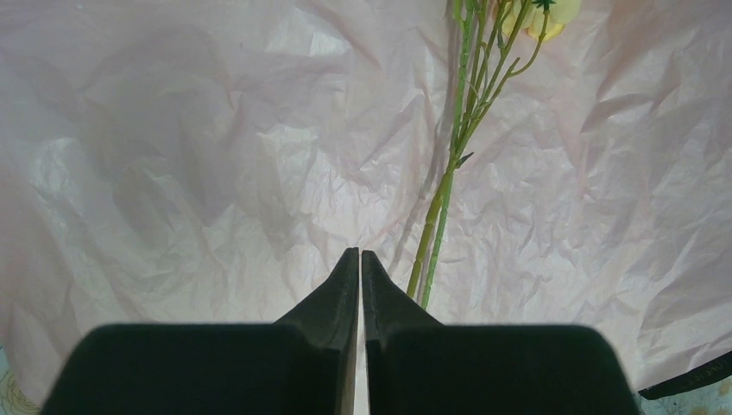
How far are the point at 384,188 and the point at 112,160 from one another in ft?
0.526

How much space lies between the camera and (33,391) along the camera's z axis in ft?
0.667

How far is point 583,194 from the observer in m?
0.309

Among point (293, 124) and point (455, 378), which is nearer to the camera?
point (455, 378)

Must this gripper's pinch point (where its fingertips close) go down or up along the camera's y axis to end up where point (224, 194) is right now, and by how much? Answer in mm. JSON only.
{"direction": "up", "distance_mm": 29}

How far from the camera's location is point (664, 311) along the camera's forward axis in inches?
12.39

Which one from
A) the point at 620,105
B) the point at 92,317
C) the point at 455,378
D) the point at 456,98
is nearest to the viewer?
the point at 455,378

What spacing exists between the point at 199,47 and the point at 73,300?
0.157m

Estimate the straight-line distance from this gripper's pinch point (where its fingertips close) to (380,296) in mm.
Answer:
54

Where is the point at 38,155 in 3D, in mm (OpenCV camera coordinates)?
(-158, -27, 176)

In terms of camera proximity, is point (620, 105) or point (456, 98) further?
point (620, 105)

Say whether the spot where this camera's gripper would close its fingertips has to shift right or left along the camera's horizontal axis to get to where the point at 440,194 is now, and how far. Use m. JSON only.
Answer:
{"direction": "right", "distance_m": 0.055}

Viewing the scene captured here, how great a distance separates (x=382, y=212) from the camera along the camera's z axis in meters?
0.262

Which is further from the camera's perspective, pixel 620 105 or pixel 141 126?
pixel 620 105

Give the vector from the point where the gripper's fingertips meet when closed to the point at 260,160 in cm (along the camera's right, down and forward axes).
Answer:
(-6.3, -5.0, 7.6)

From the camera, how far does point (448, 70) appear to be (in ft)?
0.891

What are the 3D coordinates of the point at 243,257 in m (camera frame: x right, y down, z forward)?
(-0.075, 0.028, 0.225)

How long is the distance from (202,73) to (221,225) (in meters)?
0.091

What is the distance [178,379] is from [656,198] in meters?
0.378

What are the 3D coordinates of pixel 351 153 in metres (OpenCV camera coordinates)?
(-0.011, -0.039, 0.249)

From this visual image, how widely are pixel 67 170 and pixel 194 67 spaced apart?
8.8 cm

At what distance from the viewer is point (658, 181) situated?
30.5 centimetres

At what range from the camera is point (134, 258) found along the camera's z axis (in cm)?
19.9

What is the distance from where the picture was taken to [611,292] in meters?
0.317

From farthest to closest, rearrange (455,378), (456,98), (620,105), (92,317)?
(620,105), (456,98), (92,317), (455,378)

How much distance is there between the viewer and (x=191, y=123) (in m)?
0.211

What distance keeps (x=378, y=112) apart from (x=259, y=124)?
0.081 meters
